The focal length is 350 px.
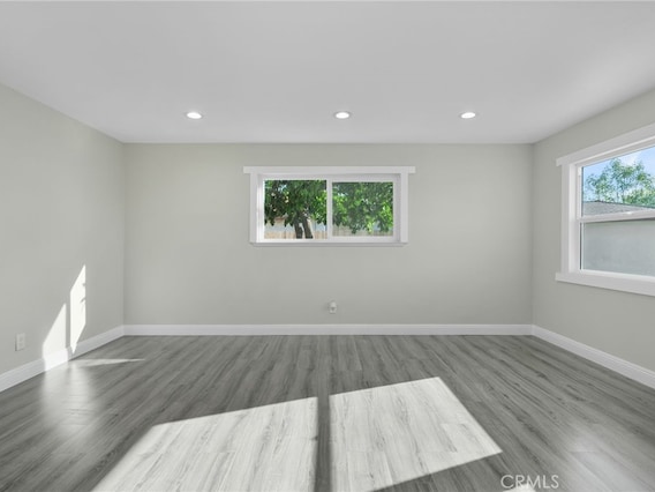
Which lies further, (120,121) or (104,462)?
(120,121)

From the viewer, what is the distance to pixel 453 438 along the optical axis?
2061 mm

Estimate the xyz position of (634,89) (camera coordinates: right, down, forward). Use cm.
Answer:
(247, -126, 285)

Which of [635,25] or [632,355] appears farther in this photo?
[632,355]

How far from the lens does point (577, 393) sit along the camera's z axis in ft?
8.84

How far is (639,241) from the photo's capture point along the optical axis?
10.1ft

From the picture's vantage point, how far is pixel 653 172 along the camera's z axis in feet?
9.76

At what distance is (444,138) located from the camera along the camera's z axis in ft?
13.8

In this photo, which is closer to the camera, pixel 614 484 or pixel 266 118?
pixel 614 484

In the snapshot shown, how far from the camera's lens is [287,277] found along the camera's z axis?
4481 millimetres

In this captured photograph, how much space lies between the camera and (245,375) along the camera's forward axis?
305cm

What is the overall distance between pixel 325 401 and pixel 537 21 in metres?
2.71

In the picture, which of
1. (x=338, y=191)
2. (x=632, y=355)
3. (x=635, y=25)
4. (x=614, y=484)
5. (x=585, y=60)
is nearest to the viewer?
(x=614, y=484)

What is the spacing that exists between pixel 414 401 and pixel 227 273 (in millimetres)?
2798

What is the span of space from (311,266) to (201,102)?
2.23 meters

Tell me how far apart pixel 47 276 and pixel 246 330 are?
2.10 meters

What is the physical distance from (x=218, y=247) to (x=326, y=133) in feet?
6.35

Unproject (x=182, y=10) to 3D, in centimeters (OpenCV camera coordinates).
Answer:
(-78, -126, 190)

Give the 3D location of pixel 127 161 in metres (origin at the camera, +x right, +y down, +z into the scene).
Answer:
(-2.52, -1.07, 4.47)

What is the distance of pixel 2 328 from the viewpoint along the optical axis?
2.77 m

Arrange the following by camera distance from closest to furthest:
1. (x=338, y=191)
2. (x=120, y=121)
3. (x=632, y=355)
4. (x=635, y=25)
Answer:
1. (x=635, y=25)
2. (x=632, y=355)
3. (x=120, y=121)
4. (x=338, y=191)

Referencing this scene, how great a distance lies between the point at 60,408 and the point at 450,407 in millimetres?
2693

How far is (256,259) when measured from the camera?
4.48m
